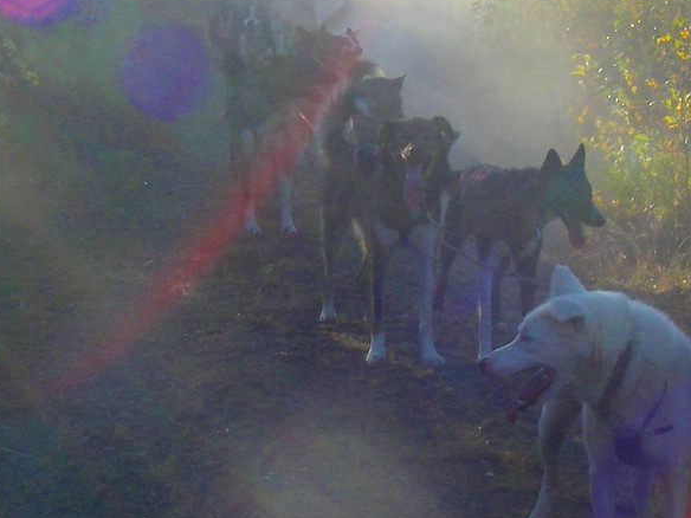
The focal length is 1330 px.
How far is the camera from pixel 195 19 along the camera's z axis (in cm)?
2384

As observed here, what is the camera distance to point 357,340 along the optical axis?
27.9ft

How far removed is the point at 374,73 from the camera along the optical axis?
11.6 metres

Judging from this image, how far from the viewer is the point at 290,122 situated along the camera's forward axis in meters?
11.5

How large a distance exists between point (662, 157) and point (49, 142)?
20.2 ft

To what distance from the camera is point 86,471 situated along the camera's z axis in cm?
587

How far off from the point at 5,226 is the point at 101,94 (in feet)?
21.5

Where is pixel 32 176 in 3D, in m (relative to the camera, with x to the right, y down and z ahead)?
(-2.82, -0.74, 11.97)

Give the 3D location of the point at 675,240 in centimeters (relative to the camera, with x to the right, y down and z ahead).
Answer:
(245, -14, 987)

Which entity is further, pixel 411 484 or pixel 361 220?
pixel 361 220

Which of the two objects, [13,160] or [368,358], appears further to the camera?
[13,160]

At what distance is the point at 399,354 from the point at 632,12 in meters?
4.70

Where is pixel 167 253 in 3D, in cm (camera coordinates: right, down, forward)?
(-143, -4, 1067)

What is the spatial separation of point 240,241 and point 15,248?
2.03m

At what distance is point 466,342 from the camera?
860 centimetres

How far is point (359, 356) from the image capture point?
8.13 meters

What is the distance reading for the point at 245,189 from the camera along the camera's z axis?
11634 mm

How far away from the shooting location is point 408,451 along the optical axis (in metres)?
6.48

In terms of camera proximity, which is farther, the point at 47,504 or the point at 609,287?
the point at 609,287

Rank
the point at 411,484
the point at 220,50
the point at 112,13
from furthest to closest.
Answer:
the point at 112,13 → the point at 220,50 → the point at 411,484

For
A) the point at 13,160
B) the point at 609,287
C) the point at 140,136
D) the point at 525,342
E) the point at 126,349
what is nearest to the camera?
the point at 525,342

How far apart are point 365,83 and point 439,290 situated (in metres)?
2.50

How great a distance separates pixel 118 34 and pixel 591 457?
55.5 ft
